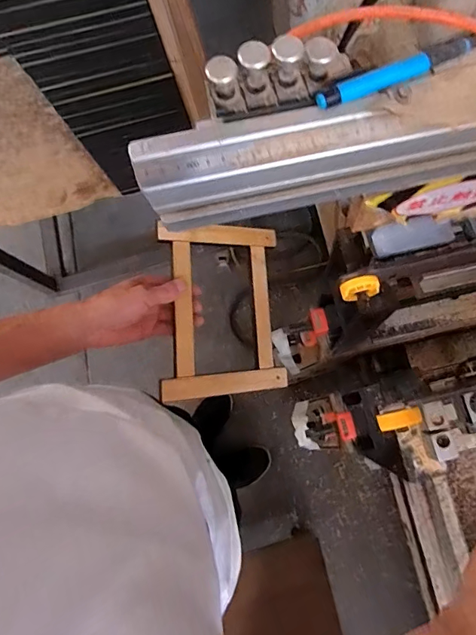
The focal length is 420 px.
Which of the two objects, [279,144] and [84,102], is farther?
[84,102]

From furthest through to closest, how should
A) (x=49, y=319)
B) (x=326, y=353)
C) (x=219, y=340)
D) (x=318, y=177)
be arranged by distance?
1. (x=219, y=340)
2. (x=326, y=353)
3. (x=49, y=319)
4. (x=318, y=177)

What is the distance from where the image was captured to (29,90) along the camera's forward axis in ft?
3.398

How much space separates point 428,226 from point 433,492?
33.70 inches

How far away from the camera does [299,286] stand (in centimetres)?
157.0

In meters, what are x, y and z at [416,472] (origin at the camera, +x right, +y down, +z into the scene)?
(0.221, 0.183, 0.518)

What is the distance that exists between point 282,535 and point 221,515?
3.151ft

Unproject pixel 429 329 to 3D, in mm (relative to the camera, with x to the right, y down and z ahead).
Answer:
(461, 22, 967)

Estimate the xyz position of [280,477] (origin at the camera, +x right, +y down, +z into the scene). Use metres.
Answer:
(0.154, 0.505, 1.442)

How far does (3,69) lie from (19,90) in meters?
0.098

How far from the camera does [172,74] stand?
622mm

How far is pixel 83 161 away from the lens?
958mm

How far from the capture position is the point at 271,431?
4.774 feet

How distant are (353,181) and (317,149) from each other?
0.057m

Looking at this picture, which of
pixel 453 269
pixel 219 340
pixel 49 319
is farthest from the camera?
pixel 219 340

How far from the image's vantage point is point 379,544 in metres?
1.369

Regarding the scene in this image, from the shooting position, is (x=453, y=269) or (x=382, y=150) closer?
(x=382, y=150)

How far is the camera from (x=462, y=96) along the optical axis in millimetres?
251

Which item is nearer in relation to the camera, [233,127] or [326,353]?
[233,127]

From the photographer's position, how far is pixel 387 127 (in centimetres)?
26.0

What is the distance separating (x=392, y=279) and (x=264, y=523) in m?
1.116

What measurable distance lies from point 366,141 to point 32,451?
11.50 inches

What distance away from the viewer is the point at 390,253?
0.499 metres
